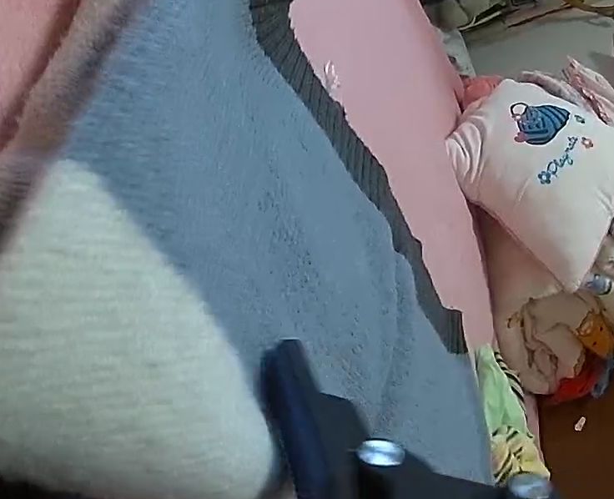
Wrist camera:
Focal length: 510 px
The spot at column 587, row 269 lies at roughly 837 millimeters from the camera.
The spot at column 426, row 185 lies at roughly 576 millimeters from the camera.
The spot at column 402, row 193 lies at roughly 428 millimeters from the camera.
